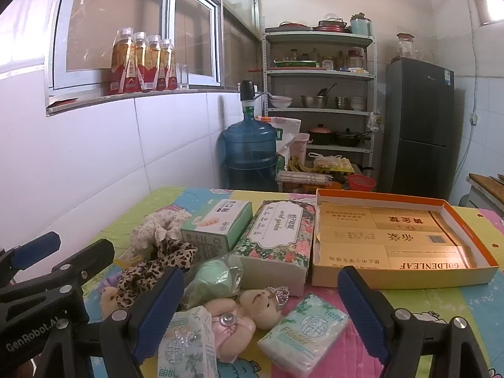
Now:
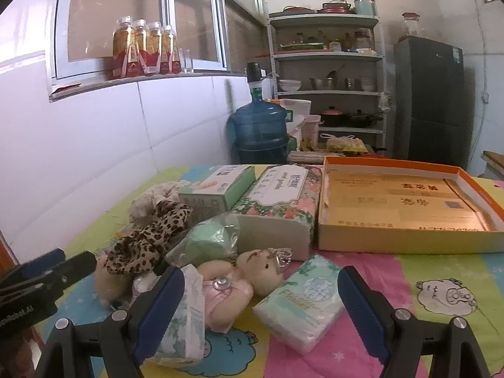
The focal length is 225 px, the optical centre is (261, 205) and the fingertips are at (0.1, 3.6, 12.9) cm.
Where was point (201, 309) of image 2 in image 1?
[212, 344]
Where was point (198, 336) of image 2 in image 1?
[213, 370]
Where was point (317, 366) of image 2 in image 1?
out of view
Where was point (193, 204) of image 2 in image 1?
[196, 241]
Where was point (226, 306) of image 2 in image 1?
[233, 341]
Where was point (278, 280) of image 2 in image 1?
[278, 316]
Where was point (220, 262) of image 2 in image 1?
[225, 300]
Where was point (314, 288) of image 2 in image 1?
[311, 326]
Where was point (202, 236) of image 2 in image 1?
[210, 278]
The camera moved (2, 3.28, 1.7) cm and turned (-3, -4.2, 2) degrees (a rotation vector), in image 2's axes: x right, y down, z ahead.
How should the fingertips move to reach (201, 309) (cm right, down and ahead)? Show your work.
Same point in image 1: (212, 344)
Lens distortion: large, but it has little effect on this depth
Corrected for the turn = (212, 344) rotated by (3, 4.2, -2) degrees = (235, 328)
Shift in x = 235 - 201 = 34 px
Pixels from centre = 235 - 261 = -26 px
Depth = (focal length × move right - pixels from centre × move ahead) / shift = (225 × 2 - (-26) × 1.7) / 34 = (450 - (-44.2)) / 34 = 494.2 / 34 = 14.5 cm
Right of the camera ≈ -4.3 cm
Down from the camera ≈ 7.4 cm
From the fingertips = (right, down, depth) - fingertips = (-4.3, 7.4, 14.5) - (0.1, 3.6, 12.9) = (-4.4, 3.8, 1.6) cm
Would the fingertips close on that exact spot? no
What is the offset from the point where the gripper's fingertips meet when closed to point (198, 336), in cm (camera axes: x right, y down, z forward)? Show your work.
Same point in image 1: (213, 370)
Lens distortion: large, but it has little effect on this depth
Corrected for the turn = (213, 370) rotated by (3, 4.2, -2) degrees = (237, 352)
Shift in x = 237 - 198 = 39 px
Pixels from centre = 237 - 261 = -24 px
Depth = (focal length × move right - pixels from centre × move ahead) / shift = (225 × 2 - (-24) × 1.7) / 39 = (450 - (-40.8)) / 39 = 490.8 / 39 = 12.6 cm
Right of the camera ≈ -4.2 cm
Down from the camera ≈ 8.6 cm
From the fingertips = (right, down, depth) - fingertips = (-4.2, 8.6, 12.6) - (0.1, 3.6, 12.9) = (-4.3, 5.0, -0.3) cm
Would the fingertips close on that exact spot? no
